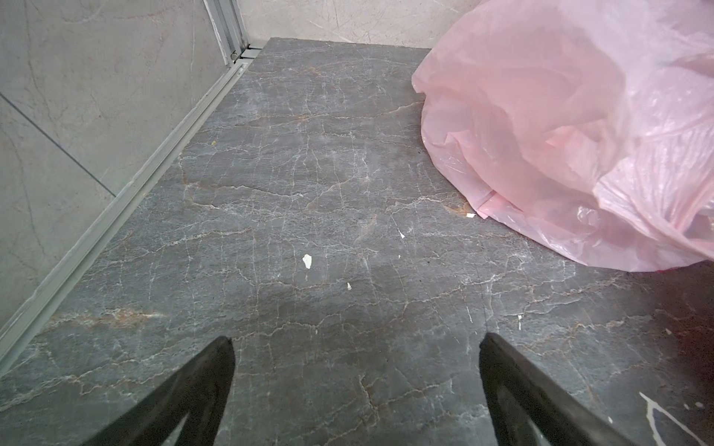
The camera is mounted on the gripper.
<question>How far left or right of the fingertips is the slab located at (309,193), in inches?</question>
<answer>left 1.5in</answer>
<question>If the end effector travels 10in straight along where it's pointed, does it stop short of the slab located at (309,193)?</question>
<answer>no</answer>
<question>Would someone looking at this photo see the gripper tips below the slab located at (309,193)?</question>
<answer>yes</answer>
